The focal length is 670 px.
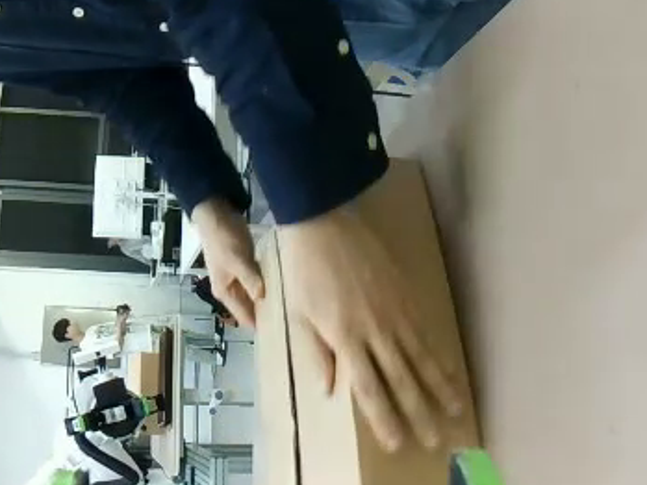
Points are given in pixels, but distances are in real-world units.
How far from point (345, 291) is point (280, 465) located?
238 millimetres

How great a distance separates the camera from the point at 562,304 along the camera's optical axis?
40.9cm

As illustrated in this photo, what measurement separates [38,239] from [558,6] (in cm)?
530.0

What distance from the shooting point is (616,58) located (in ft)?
1.210

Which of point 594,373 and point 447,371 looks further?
point 447,371

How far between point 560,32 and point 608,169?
4.25 inches

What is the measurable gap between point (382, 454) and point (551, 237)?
189mm

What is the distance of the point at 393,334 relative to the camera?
0.469m

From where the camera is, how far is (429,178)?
1.950 feet

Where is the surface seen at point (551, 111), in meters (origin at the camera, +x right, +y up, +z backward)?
(0.155, 0.088, -0.431)

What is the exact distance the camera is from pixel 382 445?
45.8cm

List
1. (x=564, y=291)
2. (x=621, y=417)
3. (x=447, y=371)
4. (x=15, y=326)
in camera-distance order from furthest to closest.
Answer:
(x=15, y=326)
(x=447, y=371)
(x=564, y=291)
(x=621, y=417)

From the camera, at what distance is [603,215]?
0.376 m

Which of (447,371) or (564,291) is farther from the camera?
(447,371)

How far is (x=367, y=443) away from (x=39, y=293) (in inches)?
203.17

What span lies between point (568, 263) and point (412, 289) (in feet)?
0.459

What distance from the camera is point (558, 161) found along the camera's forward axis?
1.384ft

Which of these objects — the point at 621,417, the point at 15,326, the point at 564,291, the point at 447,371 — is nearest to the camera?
the point at 621,417

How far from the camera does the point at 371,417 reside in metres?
0.461

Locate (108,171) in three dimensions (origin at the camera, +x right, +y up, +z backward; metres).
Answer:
(-1.599, 0.549, -4.838)

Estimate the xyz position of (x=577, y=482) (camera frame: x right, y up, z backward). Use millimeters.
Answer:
(157, -141, -370)

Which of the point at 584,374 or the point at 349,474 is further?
the point at 349,474

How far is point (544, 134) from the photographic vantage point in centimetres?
43.9
